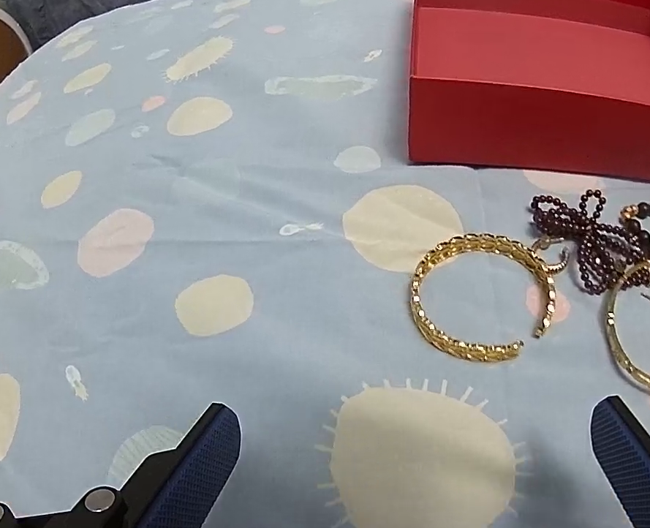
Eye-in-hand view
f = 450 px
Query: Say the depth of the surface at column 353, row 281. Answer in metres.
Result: 0.185
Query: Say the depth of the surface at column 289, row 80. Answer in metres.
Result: 0.295
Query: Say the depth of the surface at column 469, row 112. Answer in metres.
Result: 0.193
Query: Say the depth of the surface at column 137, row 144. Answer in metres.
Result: 0.275
